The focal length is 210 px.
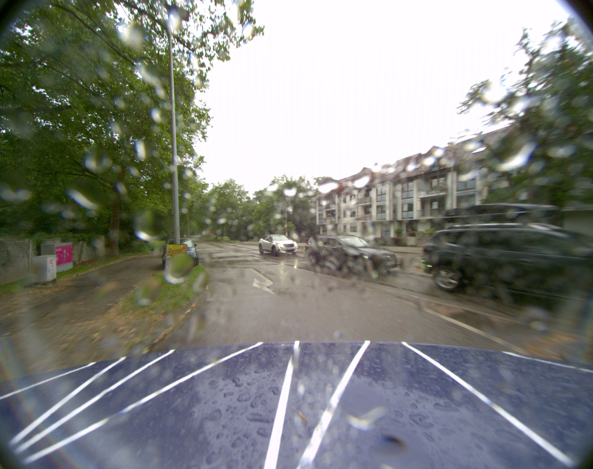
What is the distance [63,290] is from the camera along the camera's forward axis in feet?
23.0

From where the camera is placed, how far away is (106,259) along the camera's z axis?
17662 millimetres

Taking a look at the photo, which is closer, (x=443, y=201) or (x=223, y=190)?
(x=443, y=201)

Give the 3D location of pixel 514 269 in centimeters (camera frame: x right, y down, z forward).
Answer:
(429, 64, 411)

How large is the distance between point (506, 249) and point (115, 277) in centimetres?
1356

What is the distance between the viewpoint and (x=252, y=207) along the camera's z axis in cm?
5935

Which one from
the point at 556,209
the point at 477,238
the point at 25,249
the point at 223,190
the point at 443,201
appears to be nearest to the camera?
the point at 477,238

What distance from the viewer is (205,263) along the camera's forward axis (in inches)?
521

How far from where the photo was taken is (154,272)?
10474 millimetres

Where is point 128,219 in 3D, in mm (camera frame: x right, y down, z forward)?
(-20103, -2120, 24757)

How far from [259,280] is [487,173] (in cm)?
2535

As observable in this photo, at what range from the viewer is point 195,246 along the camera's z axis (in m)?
11.7

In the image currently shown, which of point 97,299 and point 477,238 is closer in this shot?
point 477,238

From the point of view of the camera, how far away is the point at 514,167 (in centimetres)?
1619

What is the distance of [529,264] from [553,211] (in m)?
17.5

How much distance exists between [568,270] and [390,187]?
28038mm

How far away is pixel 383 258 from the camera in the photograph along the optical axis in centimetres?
744

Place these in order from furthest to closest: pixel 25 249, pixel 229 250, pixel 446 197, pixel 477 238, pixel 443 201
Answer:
pixel 443 201 → pixel 446 197 → pixel 229 250 → pixel 25 249 → pixel 477 238

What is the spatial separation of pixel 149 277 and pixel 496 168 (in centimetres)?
2536

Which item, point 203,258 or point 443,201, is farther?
point 443,201

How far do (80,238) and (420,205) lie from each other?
33.6 m

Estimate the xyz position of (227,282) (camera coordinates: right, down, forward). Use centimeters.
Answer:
(-265, 170, 781)

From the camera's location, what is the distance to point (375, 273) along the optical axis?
7.31 metres
